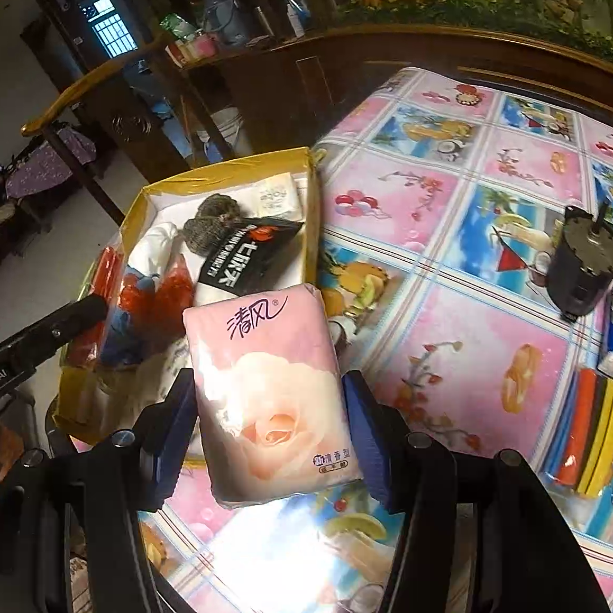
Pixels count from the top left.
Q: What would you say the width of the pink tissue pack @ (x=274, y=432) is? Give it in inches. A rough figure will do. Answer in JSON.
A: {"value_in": 2}
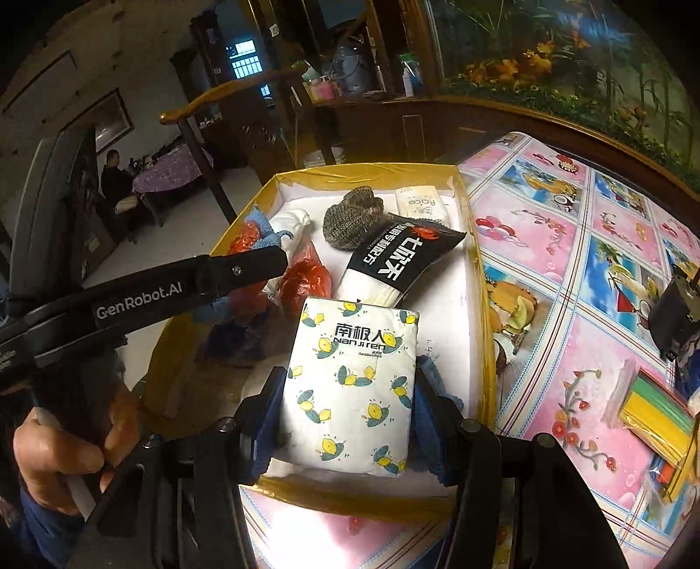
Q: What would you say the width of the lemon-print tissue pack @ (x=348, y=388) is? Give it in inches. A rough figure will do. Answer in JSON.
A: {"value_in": 2}
